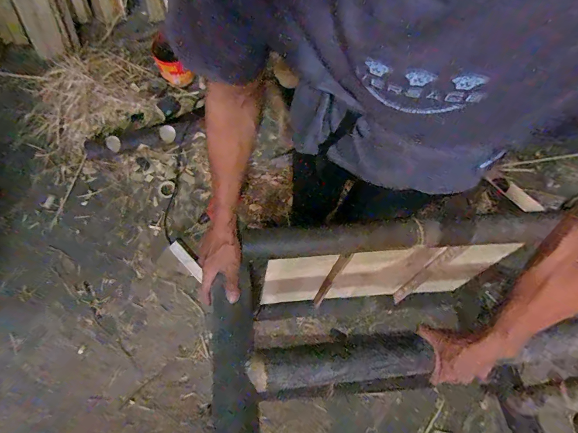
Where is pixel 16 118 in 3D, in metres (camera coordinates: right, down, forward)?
(-1.004, -0.361, 1.141)

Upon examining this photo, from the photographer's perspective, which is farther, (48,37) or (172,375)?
(48,37)

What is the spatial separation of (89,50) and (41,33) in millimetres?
178

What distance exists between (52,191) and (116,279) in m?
0.422

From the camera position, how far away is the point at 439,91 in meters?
0.269

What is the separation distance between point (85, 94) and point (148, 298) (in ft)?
2.643

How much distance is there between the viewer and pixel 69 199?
1.186 m

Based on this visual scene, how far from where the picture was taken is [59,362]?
1044mm

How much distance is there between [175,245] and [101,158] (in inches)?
17.96

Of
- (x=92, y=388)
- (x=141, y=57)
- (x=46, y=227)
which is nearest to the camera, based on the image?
(x=92, y=388)

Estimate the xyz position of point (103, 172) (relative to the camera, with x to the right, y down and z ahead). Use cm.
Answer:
(-70.8, -17.0, 121.7)

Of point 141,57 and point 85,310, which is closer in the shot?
point 85,310

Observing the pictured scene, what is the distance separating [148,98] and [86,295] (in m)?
0.771

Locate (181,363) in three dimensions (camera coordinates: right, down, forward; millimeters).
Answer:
(-358, 490, 1086)

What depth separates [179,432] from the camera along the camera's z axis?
1012mm

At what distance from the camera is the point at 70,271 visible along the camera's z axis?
1.118 meters

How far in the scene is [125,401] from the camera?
3.396 ft

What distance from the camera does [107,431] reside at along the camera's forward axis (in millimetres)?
995

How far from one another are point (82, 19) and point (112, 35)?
111mm

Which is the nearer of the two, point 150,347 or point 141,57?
point 150,347

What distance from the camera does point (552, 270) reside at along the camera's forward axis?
38.9 centimetres

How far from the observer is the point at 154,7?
124.1cm

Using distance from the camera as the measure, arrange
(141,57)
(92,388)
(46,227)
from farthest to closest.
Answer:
(141,57)
(46,227)
(92,388)
